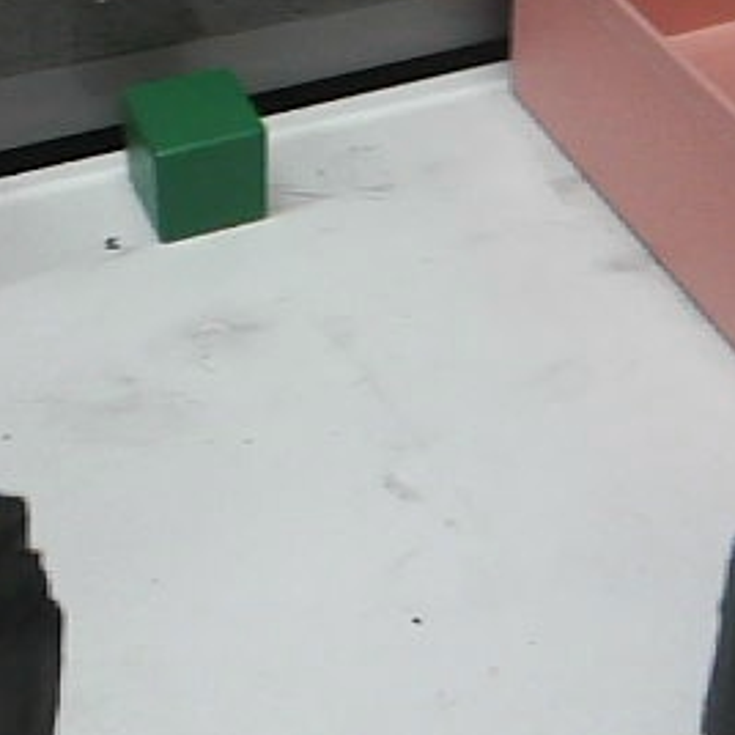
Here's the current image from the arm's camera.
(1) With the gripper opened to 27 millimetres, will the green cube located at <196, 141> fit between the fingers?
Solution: No
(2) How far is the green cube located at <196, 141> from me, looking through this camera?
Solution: About 21.4 inches
